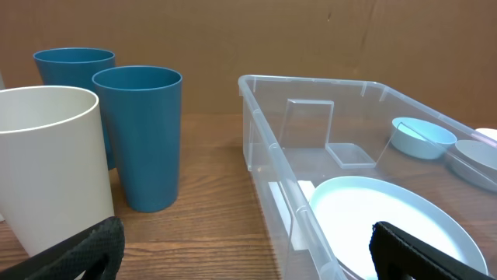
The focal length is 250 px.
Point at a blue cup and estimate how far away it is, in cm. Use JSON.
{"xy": [147, 139], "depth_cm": 26.6}
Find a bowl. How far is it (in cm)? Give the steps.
Location: (422, 139)
Edges: (391, 131), (449, 146)
Span in the image = √((449 − 391)² + (146 − 131)²) = 60 px
True span ≈ 9.5 cm
Distance from the camera = focal length × true span ÷ span in the image = 250 × 9.5 ÷ 60 = 39.6 cm
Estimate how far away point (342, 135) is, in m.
0.503
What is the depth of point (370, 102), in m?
0.468
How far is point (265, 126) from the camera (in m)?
0.262
